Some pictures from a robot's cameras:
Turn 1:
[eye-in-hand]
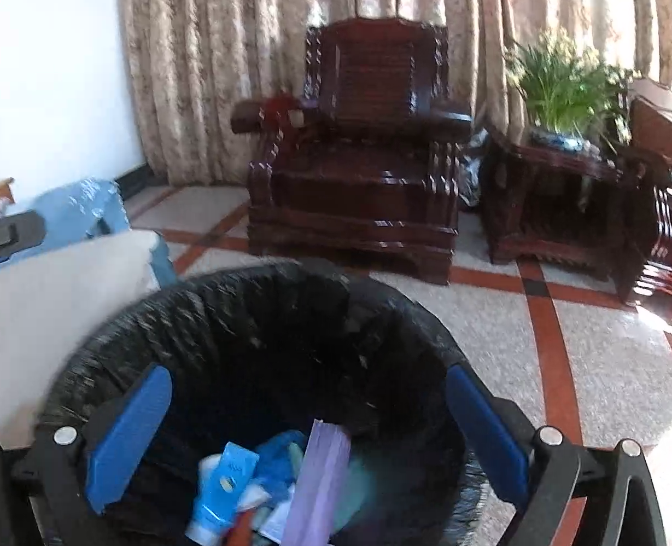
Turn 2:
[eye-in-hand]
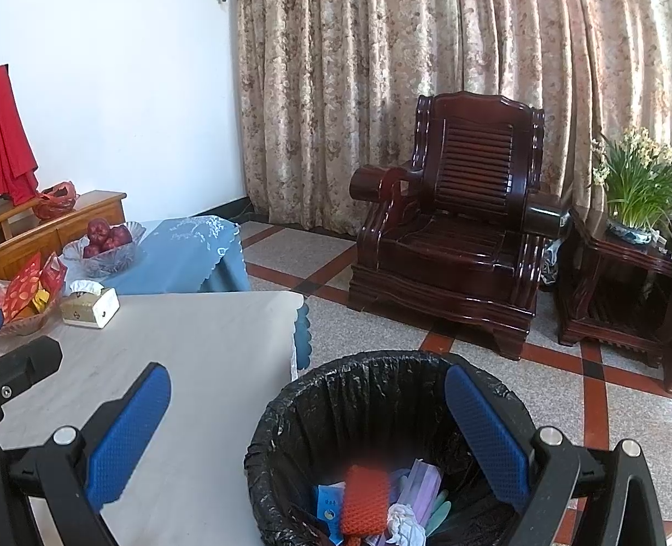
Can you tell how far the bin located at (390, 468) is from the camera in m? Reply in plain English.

It's 0.473 meters away.

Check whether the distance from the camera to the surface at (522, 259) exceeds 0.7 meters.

yes

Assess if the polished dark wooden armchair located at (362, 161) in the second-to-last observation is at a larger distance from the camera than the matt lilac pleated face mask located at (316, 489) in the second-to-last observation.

yes

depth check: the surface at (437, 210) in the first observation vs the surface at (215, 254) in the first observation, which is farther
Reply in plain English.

That would be the surface at (215, 254) in the first observation.

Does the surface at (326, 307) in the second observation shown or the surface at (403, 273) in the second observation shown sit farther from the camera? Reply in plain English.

The farther one is the surface at (326, 307) in the second observation shown.

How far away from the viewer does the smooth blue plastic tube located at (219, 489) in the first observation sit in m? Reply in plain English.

That's 0.304 meters.

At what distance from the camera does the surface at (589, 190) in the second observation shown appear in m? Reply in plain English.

About 1.378 meters from the camera.

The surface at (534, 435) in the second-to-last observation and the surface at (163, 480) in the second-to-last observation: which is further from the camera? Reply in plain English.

That would be the surface at (163, 480) in the second-to-last observation.

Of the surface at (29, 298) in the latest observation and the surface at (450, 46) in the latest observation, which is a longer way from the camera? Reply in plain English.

The surface at (450, 46) in the latest observation is farther.

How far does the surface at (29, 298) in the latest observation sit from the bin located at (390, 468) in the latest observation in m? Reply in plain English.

I'd say 0.760 meters.

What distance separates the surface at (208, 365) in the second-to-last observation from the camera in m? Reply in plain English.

0.325 meters from the camera.

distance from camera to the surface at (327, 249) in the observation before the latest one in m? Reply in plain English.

Its depth is about 1.339 meters.

